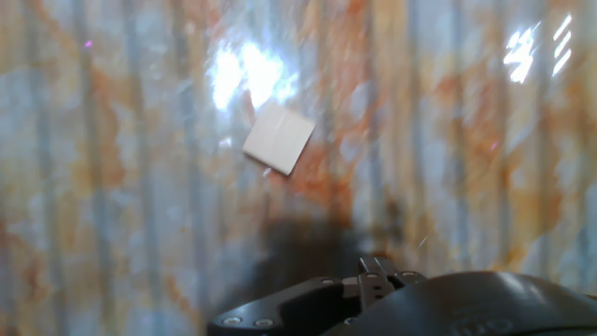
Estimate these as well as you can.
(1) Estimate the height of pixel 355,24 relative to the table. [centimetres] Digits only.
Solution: 0.0
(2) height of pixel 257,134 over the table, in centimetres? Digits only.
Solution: 4.7
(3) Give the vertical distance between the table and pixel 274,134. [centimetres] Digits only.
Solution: 4.7
